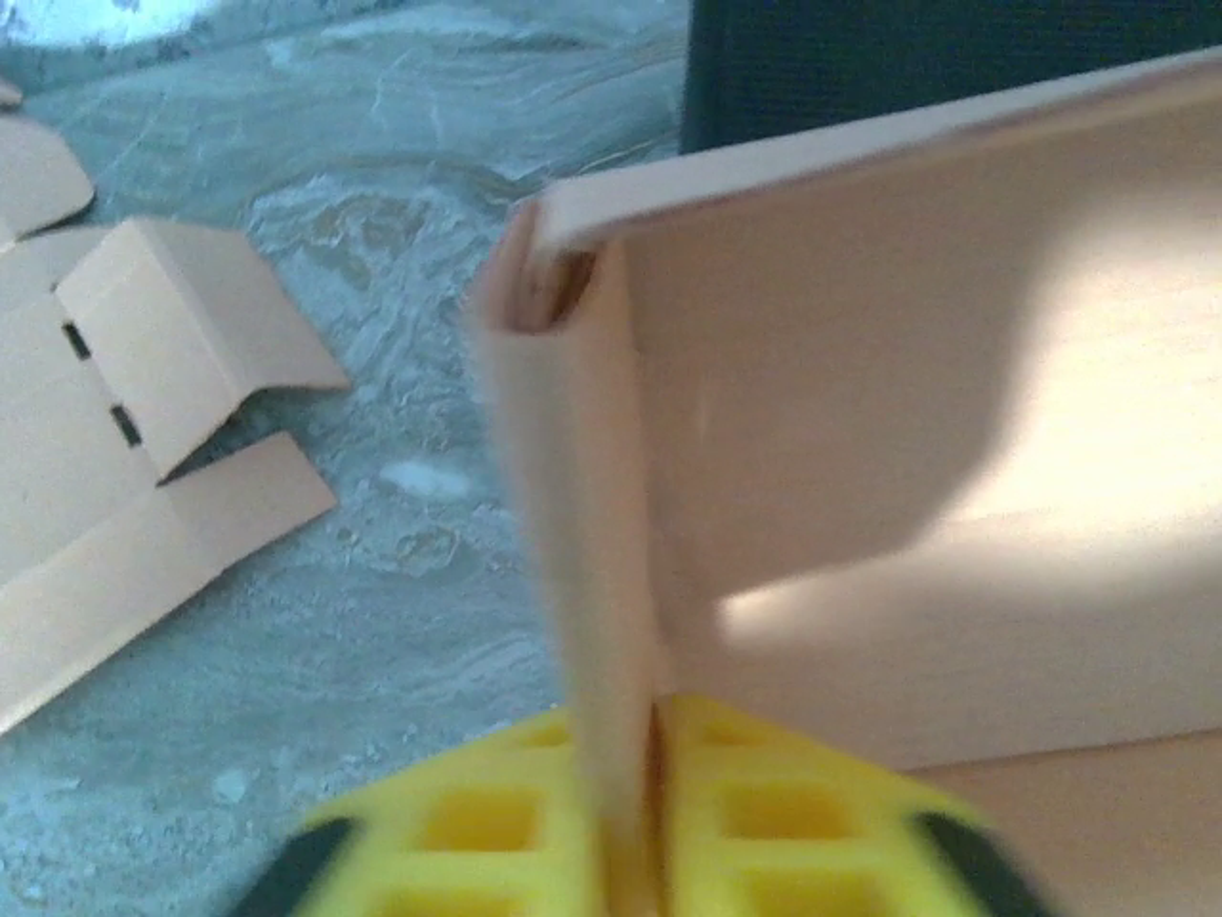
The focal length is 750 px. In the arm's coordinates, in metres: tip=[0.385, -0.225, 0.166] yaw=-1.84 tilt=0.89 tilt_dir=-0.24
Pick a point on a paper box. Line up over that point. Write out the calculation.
Paper box: at (860, 396)
Spot straight below the gripper: (630, 741)
Error right in the image: about 0.038 m
Error up in the image: about 0.056 m
Image right, in the arm's axes = (cos(yaw), sin(yaw)) = (cos(-1.84), sin(-1.84)) = (-0.266, -0.964)
Image up, in the arm's axes = (-sin(yaw), cos(yaw)) = (0.964, -0.266)
Move = error right * image right + error up * image up = 0.038 * (-0.266, -0.964) + 0.056 * (0.964, -0.266) = (0.044, -0.052) m
Target = tip + move = (0.385, -0.225) + (0.044, -0.052) = (0.429, -0.277) m
Length of the move = sqrt(0.044^2 + (-0.052)^2) = 0.068 m
Lined up already (within 0.02 m)? 0.068 >= 0.02, so no
